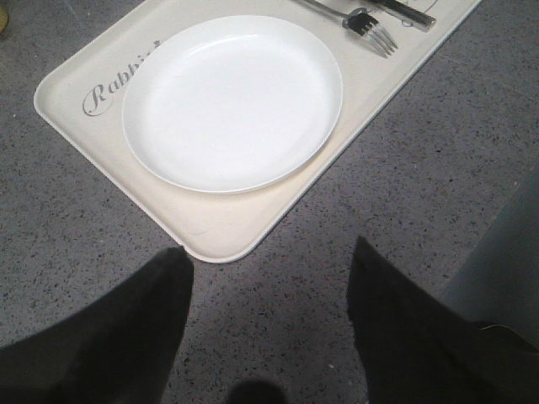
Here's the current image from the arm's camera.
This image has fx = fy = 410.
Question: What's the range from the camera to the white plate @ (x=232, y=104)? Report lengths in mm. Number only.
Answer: 360

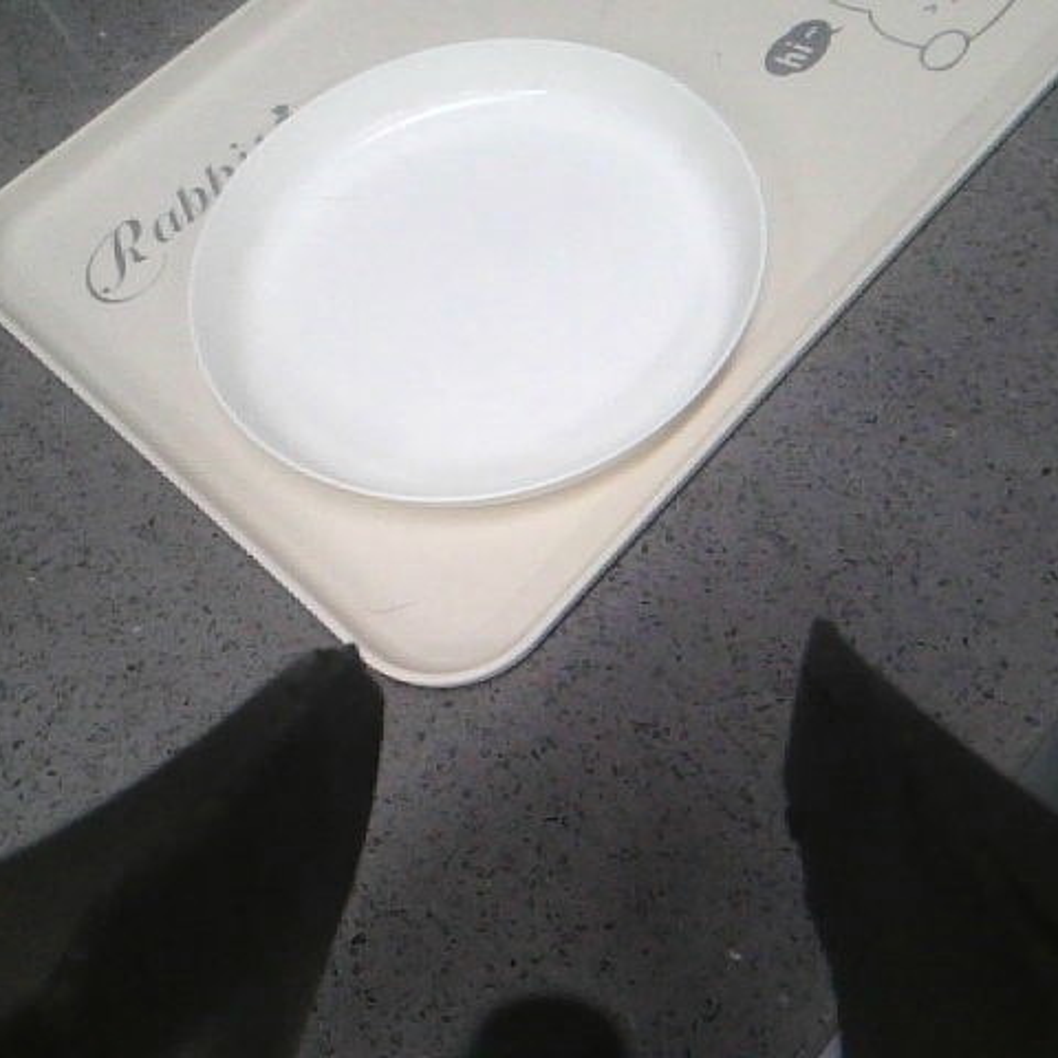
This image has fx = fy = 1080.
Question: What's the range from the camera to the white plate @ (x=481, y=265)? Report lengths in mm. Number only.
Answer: 362

